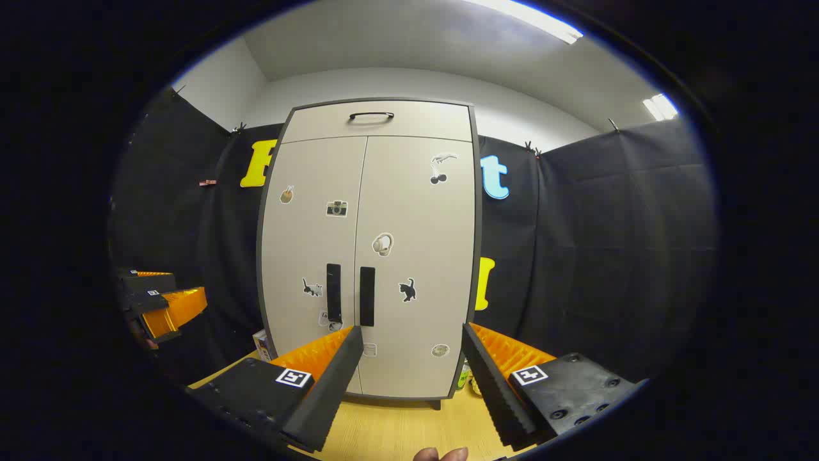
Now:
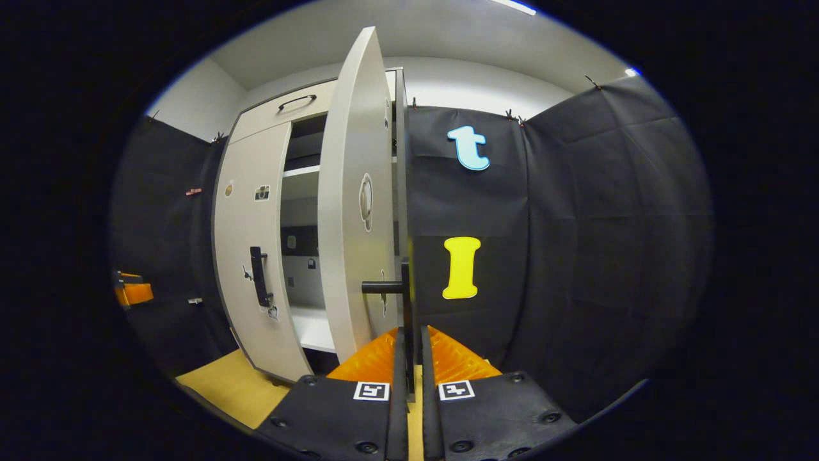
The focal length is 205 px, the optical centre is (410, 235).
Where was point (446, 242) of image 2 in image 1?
hidden
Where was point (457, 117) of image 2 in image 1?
[485, 145]
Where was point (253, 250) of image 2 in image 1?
[331, 267]
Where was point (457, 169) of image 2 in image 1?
[482, 196]
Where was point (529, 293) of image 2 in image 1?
[529, 308]
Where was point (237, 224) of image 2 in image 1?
[298, 235]
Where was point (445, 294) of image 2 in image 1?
hidden
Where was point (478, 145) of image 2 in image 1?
[501, 174]
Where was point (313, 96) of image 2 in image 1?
[391, 114]
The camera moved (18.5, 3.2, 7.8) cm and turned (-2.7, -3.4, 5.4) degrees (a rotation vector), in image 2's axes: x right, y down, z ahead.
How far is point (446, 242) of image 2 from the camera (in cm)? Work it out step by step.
In image 1: hidden, so can't triangulate
Depth ≈ 88.5 cm
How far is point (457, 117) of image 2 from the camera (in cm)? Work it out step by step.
In image 1: (485, 145)
Lens distortion: too large to triangulate
Depth ≈ 92.4 cm
